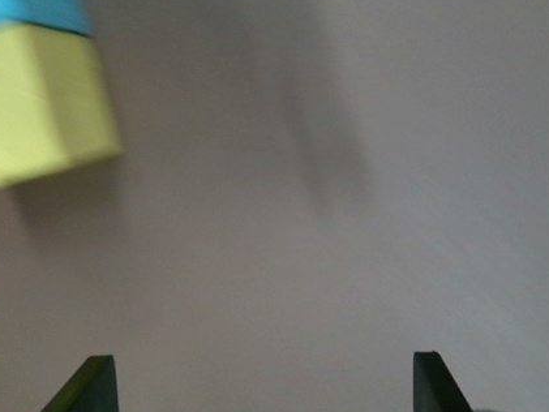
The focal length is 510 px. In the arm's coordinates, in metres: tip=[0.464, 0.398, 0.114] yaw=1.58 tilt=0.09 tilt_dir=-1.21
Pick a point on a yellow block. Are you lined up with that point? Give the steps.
Yellow block: at (11, 107)
Where the gripper would land: (295, 253)
Offset right in the image ≈ -0.115 m
Offset up in the image ≈ 0.082 m
Image right, in the arm's axes = (cos(yaw), sin(yaw)) = (cos(1.58), sin(1.58)) = (-0.009, 1.000)
Image up, in the arm's axes = (-sin(yaw), cos(yaw)) = (-1.000, -0.009)
Move = offset right · image right + offset up · image up = -0.115 · (-0.009, 1.000) + 0.082 · (-1.000, -0.009) = (-0.081, -0.116) m
Target = tip + move = (0.464, 0.398) + (-0.081, -0.116) = (0.383, 0.282) m
Distance to move = √((-0.081)² + (-0.116)²) = 0.141 m
Lined up (within 0.02 m)? 0.141 ≥ 0.02, so no
